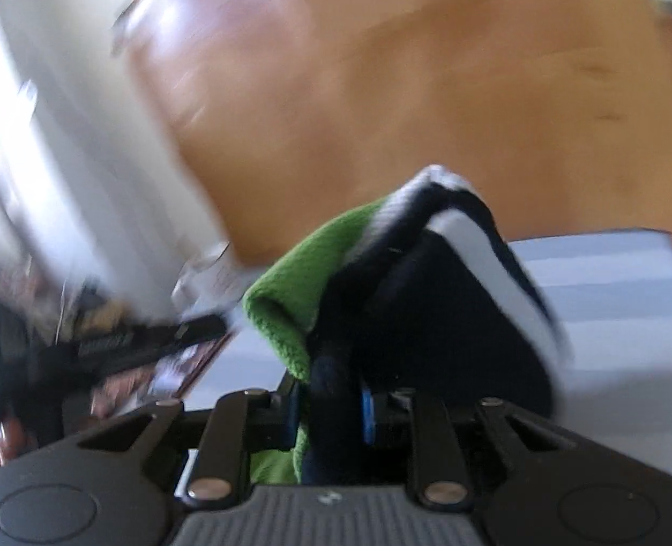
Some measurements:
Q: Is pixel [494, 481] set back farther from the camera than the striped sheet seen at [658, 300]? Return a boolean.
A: false
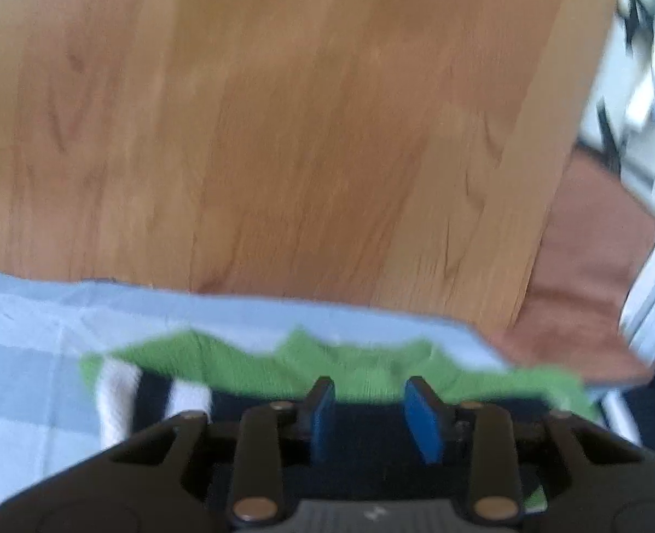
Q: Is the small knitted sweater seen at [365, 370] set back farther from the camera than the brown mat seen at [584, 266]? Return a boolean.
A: false
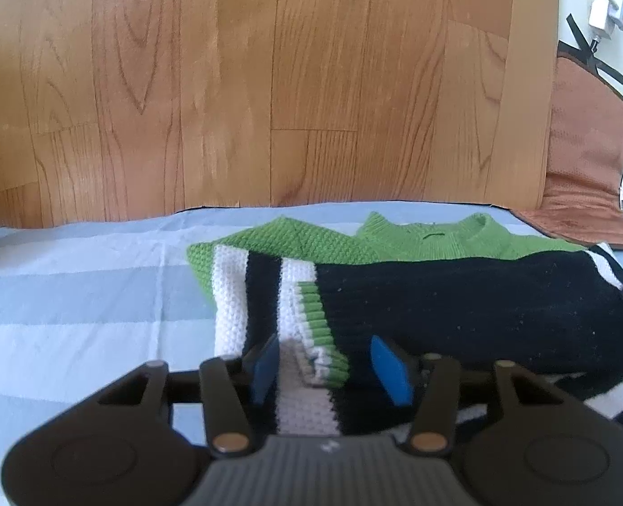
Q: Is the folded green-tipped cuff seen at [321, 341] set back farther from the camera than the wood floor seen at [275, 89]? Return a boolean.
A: false
